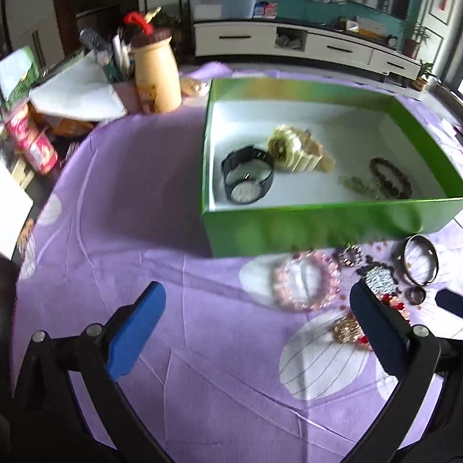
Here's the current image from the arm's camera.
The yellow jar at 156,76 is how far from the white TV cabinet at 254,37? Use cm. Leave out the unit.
153.1
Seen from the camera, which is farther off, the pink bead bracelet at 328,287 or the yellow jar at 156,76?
yellow jar
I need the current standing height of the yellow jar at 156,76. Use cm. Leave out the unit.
12.8
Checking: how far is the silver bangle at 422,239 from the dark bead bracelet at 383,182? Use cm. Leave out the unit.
8.7
